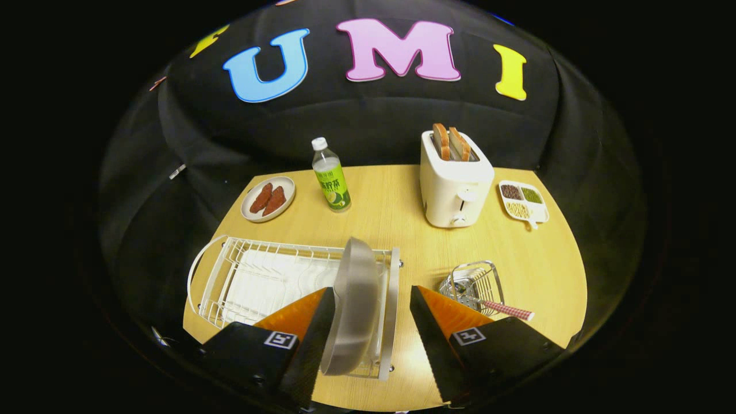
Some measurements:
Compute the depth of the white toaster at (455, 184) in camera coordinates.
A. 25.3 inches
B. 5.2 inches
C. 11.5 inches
C

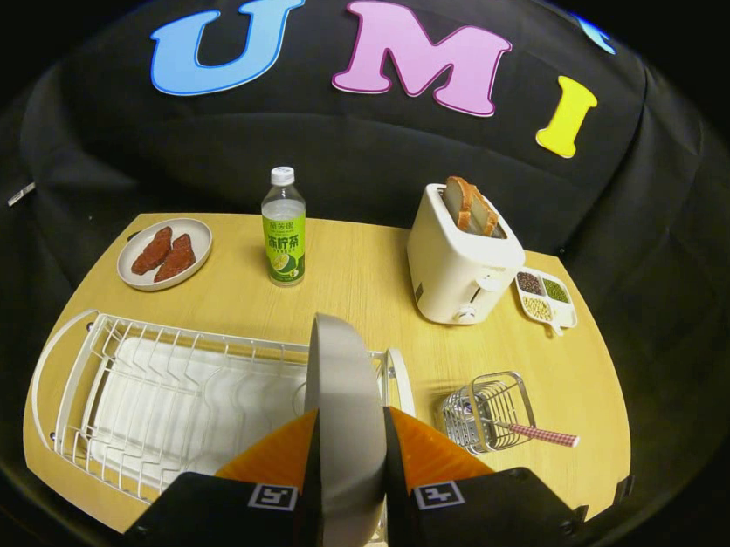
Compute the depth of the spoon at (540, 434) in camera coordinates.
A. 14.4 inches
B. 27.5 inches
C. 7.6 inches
C

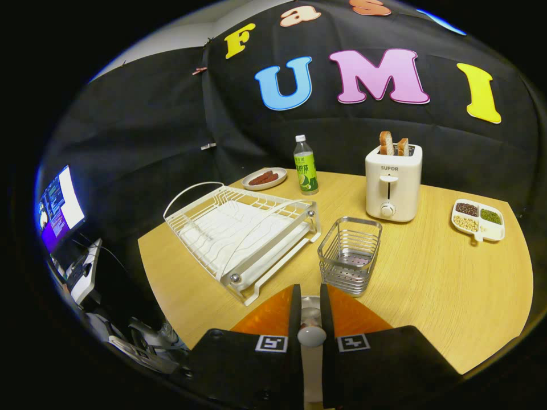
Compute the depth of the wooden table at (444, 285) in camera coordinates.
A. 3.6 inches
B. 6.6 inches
B

